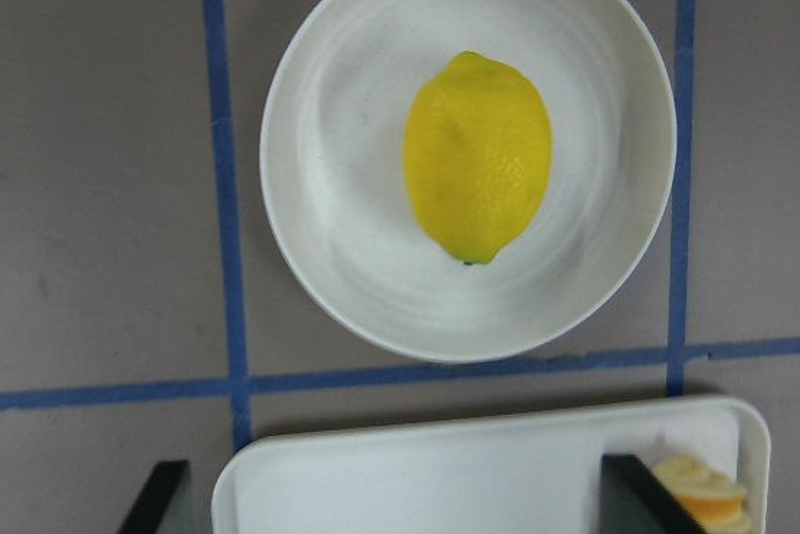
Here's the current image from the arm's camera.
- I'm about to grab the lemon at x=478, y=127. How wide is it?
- 62 millimeters
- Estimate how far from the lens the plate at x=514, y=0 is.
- 320 millimeters
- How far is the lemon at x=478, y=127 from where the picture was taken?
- 270 millimeters
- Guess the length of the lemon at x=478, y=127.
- 90 millimeters
